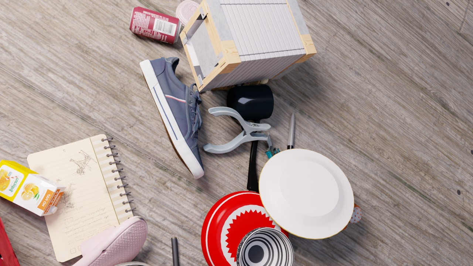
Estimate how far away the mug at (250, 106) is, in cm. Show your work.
Edge pixels: (226, 103), (274, 103)
Physical span across the view ~ 11.8 cm
Span in pixels = 274 - 226 = 48 px
Focal length ~ 340 px
Distance = focal length * physical span / span in pixels = 340 * 11.8 / 48 = 83.6 cm
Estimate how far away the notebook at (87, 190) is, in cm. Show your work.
Edge pixels: (48, 149), (80, 255)
Physical span across the view ~ 22.8 cm
Span in pixels = sqrt((80 - 48)**2 + (255 - 149)**2) = 111 px
Distance = focal length * physical span / span in pixels = 340 * 22.8 / 111 = 69.8 cm
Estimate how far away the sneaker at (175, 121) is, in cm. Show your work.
Edge pixels: (154, 59), (202, 176)
Physical span across the view ~ 28.8 cm
Span in pixels = sqrt((202 - 154)**2 + (176 - 59)**2) = 126 px
Distance = focal length * physical span / span in pixels = 340 * 28.8 / 126 = 77.7 cm
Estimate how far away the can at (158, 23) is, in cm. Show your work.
Edge pixels: (130, 18), (179, 32)
Physical span across the view ~ 12.3 cm
Span in pixels = sqrt((179 - 130)**2 + (32 - 18)**2) = 51 px
Distance = focal length * physical span / span in pixels = 340 * 12.3 / 51 = 82.0 cm
